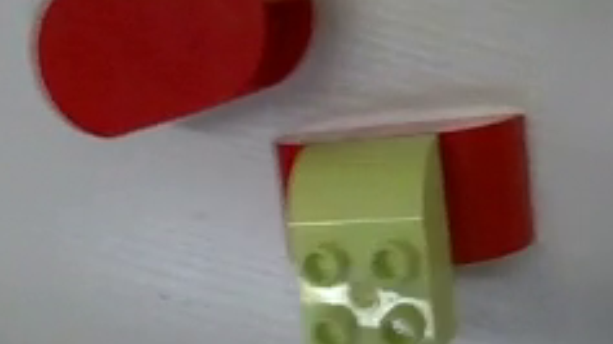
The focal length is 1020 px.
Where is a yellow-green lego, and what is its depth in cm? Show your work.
Position in the image: (365, 197)
Edges: (291, 255), (449, 245)
Apparent size = sqrt((449 - 291)^2 + (255 - 245)^2) = 158 px
Physical size ≈ 3.5 cm
Distance = focal length * physical size / apparent size = 1020 * 3.5 / 158 = 22.6 cm
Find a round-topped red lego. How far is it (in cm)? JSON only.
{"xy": [192, 21], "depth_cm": 23.0}
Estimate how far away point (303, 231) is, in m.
0.225
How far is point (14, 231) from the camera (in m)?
0.308
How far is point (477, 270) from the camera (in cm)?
25.5
